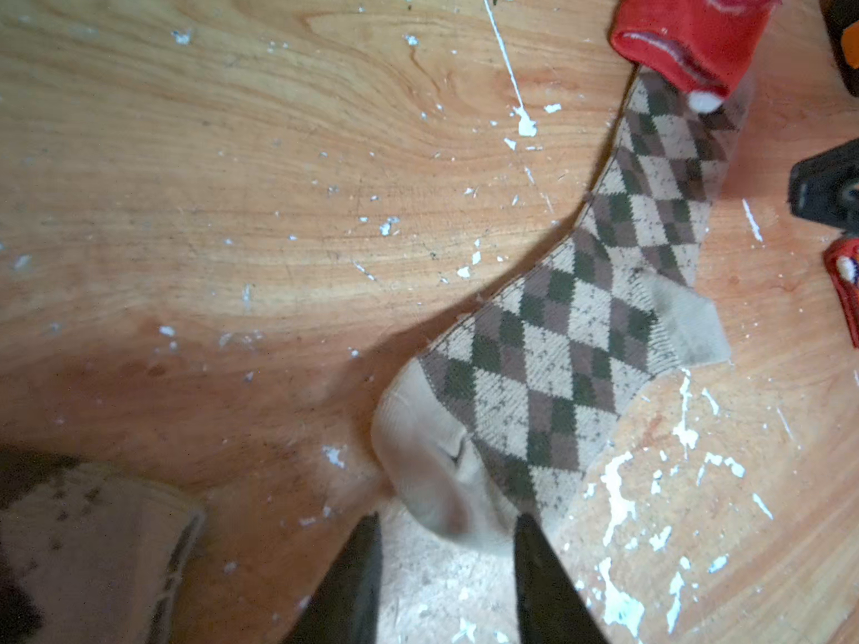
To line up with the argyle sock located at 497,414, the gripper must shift right.
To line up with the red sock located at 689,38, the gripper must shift right.
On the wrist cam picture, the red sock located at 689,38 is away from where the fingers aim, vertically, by 12.5 cm up.
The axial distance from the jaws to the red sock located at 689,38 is 18.0 cm.
